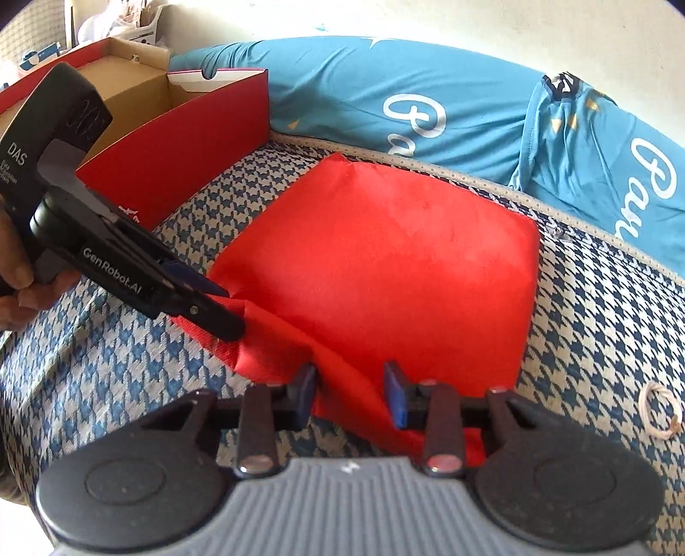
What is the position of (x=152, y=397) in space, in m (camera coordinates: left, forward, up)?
(0.136, 0.181, -0.070)

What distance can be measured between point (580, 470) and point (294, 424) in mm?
83

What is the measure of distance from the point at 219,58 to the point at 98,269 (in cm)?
53.3

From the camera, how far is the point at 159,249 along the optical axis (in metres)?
0.20

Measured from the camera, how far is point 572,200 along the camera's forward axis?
0.974 feet

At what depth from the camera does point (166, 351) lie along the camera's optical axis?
0.21 metres

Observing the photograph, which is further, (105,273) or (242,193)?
(242,193)

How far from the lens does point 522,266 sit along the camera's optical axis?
22.7cm

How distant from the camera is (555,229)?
0.980 feet

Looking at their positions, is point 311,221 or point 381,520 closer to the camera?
point 381,520

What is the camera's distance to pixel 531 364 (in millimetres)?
200

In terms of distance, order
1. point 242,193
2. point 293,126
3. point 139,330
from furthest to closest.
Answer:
point 293,126 → point 242,193 → point 139,330

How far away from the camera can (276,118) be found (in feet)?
1.39

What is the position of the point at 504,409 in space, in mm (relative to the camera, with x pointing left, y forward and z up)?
(-42, 76, -31)

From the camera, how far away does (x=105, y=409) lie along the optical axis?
16.7 cm

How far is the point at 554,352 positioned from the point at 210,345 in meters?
0.25

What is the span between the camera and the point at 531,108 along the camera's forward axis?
274mm

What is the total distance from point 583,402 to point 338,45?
497 millimetres

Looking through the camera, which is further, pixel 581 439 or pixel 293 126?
pixel 293 126

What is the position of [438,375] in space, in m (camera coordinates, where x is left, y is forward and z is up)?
(-0.052, 0.180, -0.047)

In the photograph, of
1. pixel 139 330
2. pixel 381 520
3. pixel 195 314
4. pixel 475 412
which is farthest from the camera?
pixel 139 330

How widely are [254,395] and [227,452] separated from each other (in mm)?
91

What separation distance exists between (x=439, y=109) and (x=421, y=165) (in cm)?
7.7
